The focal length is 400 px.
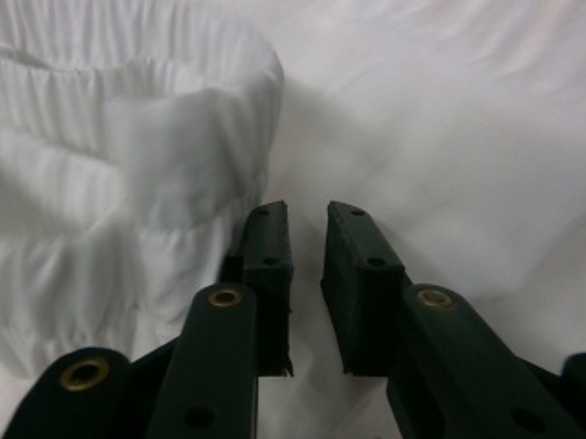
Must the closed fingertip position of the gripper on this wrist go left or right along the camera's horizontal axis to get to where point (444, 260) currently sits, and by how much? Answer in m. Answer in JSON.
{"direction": "right", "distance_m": 0.043}

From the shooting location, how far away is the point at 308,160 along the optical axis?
16.4 centimetres

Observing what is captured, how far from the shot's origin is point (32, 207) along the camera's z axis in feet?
0.586

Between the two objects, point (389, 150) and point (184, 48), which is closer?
point (389, 150)

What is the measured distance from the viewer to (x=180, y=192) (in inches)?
4.03

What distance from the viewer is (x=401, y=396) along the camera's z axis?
7.6 cm

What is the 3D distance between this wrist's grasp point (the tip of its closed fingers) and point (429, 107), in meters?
0.085

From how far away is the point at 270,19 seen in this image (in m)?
0.218

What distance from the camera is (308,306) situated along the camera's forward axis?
125mm

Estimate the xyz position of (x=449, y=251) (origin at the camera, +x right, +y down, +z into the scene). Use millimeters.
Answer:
(46, 9, 121)

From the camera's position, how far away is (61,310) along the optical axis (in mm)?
117

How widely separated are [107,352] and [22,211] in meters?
0.157

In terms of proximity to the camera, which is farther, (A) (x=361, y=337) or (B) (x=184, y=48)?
(B) (x=184, y=48)

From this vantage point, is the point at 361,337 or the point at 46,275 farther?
the point at 46,275

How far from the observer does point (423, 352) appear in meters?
0.065

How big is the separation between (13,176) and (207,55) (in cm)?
11.2

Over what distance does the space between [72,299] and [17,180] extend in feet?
0.332

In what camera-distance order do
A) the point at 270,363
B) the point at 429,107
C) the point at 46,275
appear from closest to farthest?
the point at 270,363 < the point at 46,275 < the point at 429,107

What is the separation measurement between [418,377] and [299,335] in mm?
52

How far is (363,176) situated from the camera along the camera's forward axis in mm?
151

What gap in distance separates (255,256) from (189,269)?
2.7 centimetres

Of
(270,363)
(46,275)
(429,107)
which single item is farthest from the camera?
(429,107)

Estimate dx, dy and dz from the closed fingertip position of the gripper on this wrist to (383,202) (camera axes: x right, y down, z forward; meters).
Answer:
(0.030, -0.013, 0.030)

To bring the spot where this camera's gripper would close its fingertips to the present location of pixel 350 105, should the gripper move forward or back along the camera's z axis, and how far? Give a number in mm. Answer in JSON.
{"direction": "forward", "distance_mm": 55}

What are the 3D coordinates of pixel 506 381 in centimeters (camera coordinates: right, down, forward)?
(2.8, 2.2, 5.5)

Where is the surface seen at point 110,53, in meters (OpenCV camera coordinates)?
(-0.105, -0.096, 0.222)
